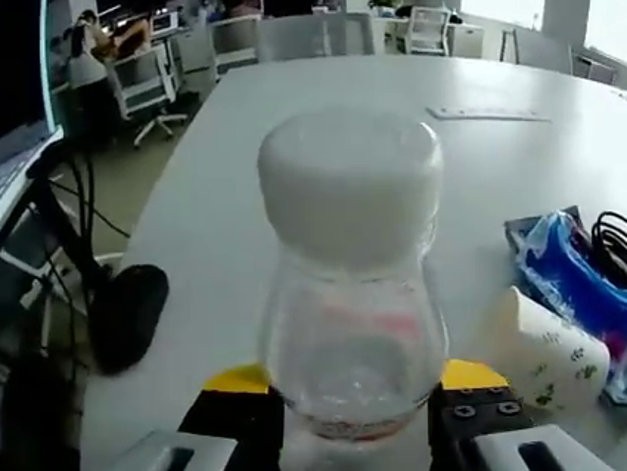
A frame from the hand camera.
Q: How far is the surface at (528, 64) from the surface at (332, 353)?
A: 68 in
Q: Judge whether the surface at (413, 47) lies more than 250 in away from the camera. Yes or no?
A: no
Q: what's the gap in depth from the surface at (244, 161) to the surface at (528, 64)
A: 28 in
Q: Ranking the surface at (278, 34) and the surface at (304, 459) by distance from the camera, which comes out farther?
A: the surface at (278, 34)
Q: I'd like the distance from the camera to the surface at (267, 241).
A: 11 in
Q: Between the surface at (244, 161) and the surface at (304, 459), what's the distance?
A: 14 in
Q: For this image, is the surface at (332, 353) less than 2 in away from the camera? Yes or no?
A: no
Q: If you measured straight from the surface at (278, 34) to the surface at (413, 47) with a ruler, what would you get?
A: 98 in
